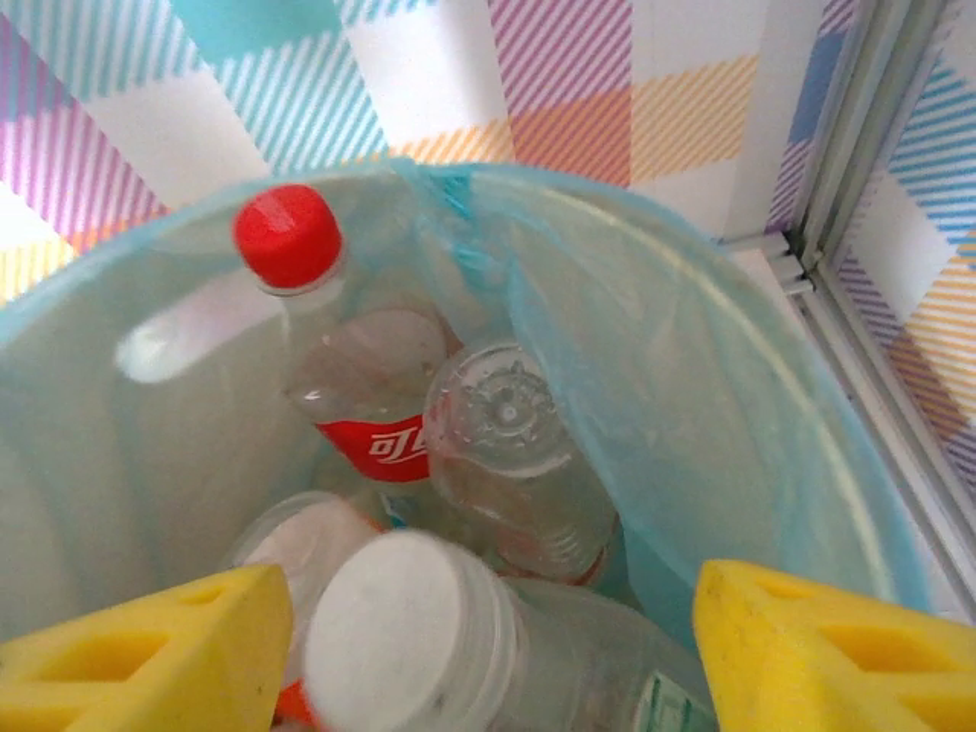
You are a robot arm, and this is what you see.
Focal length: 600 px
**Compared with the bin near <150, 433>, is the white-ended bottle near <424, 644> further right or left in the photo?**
right

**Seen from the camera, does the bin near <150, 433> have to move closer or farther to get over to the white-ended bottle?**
closer

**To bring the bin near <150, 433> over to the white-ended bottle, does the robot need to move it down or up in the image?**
down

